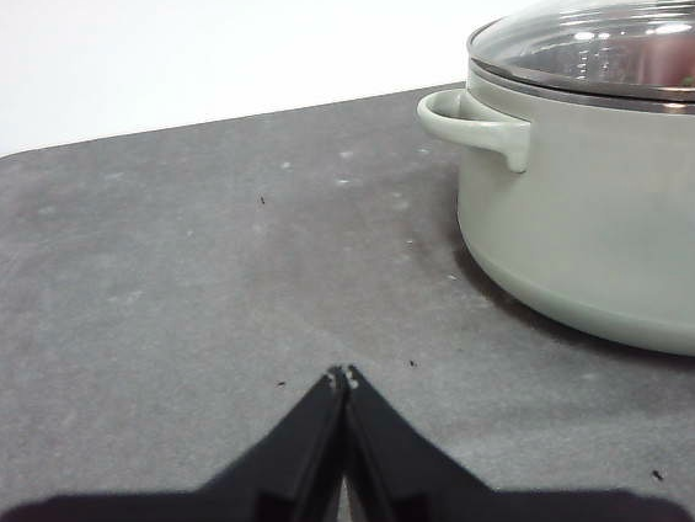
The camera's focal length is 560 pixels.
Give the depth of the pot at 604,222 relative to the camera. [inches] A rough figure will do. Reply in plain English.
The distance from the camera to the pot at 604,222 is 10 in.
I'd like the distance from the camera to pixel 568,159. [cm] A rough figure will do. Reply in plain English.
Along the camera's viewing axis, pixel 568,159 is 25 cm out.
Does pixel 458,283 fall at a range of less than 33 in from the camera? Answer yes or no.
yes
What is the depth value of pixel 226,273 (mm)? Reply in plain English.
In this image, the depth of pixel 226,273 is roughly 412 mm.
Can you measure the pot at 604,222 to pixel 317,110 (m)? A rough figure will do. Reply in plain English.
As the crow flies, the pot at 604,222 to pixel 317,110 is 0.54 m.
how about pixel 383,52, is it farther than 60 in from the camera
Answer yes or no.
no
